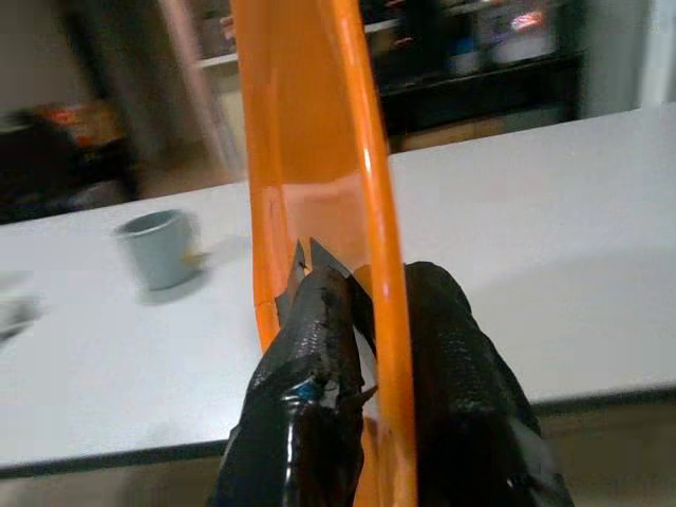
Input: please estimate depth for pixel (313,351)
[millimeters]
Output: Looks like 65 mm.
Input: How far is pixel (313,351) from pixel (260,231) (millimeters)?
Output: My estimate is 158 mm.
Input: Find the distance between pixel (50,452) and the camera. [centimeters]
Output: The camera is 31.2 cm from pixel (50,452).
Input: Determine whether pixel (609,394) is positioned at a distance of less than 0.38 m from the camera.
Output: yes
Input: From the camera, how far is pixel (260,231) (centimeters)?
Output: It's 21.8 cm away.
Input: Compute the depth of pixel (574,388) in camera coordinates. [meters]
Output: Estimated at 0.262 m.
